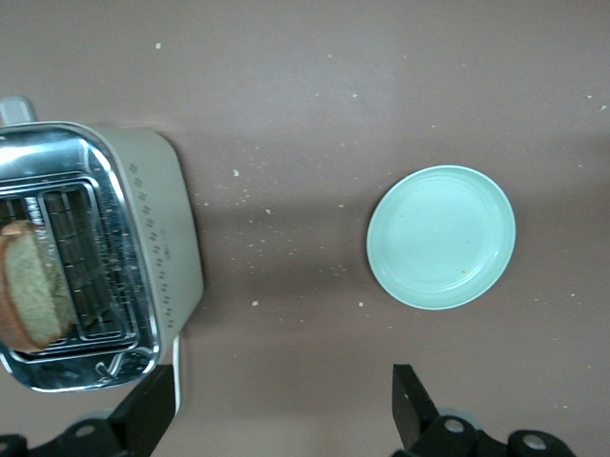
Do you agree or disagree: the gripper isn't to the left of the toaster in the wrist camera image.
agree

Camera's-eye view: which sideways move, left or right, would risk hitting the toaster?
left

